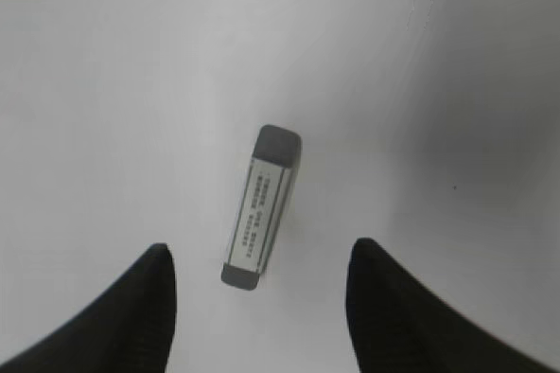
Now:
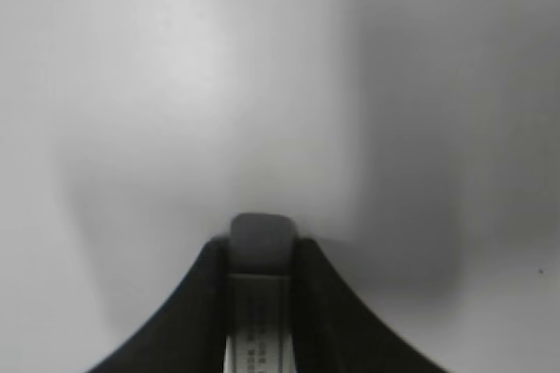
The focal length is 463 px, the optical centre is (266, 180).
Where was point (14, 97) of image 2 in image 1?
[123, 23]
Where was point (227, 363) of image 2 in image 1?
[231, 222]
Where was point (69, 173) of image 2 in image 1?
[147, 79]
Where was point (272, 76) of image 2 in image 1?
[285, 28]
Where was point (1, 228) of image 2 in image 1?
[96, 112]
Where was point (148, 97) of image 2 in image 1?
[206, 33]
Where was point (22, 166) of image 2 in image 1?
[118, 70]
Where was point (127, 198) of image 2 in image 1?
[181, 100]
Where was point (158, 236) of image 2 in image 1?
[197, 130]
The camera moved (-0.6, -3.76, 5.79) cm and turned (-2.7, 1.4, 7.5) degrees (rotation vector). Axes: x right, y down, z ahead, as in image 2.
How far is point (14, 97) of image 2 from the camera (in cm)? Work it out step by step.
Same point in image 1: (123, 23)
Lens distortion: small
With the camera's turn undone = (123, 23) rotated by (2.7, -1.4, -7.5) degrees = (87, 18)
Disparity in y = 18 - 97 = -79 px
Pixels from centre = 18 - 180 = -162 px
Depth = (focal length * move down - pixels from centre * move ahead) / disparity = (463 * (-3.76) - (-162) * 5.79) / (-79) = (-1740.88 - (-937.98)) / (-79) = -802.9 / (-79) = 10.2 cm
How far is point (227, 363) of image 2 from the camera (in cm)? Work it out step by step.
Same point in image 1: (231, 222)
Lens distortion: small
With the camera's turn undone = (231, 222) rotated by (2.7, -1.4, -7.5) degrees = (224, 205)
Disparity in y = 205 - 363 = -158 px
Pixels from centre = 205 - 180 = 25 px
Depth = (focal length * move down - pixels from centre * move ahead) / disparity = (463 * (-3.76) - 25 * 5.79) / (-158) = (-1740.88 - 144.75) / (-158) = -1885.63 / (-158) = 11.9 cm
